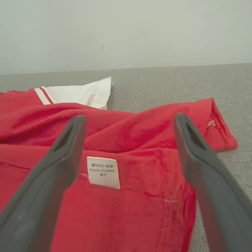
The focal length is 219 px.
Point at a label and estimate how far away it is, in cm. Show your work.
Pixel: (104, 171)
Edges: (87, 170), (118, 174)
Size in pixels = sqrt((118 - 87)^2 + (174 - 170)^2) = 31 px
True size: about 2.6 cm
Distance = focal length * true size / size in pixels = 219 * 2.6 / 31 = 18.4 cm
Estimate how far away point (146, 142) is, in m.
0.231
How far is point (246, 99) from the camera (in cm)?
33.0
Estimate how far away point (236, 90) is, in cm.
35.3
